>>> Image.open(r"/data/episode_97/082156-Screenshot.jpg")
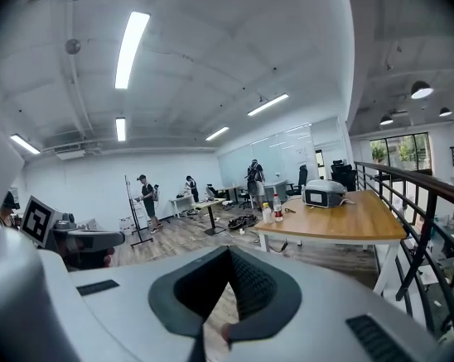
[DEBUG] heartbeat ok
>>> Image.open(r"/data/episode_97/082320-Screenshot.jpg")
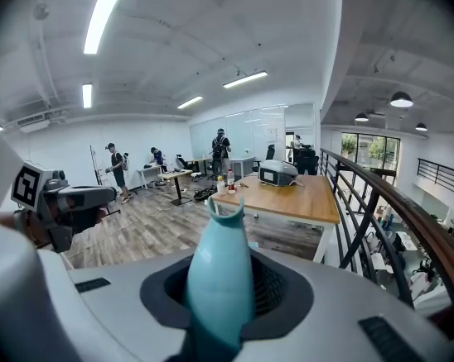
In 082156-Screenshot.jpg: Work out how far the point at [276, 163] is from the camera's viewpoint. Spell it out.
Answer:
Fourteen feet
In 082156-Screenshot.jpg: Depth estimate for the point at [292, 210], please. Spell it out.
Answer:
Four feet
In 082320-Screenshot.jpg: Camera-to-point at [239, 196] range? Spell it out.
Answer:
Four feet
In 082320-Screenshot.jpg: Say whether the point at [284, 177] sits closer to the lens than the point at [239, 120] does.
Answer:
Yes
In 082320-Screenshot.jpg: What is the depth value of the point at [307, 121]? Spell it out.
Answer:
Thirteen feet
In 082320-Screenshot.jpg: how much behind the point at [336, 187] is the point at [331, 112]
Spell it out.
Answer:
Nine feet
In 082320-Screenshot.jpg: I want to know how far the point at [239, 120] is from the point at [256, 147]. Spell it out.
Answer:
Four feet
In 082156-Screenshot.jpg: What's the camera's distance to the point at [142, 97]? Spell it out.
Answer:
Nine feet
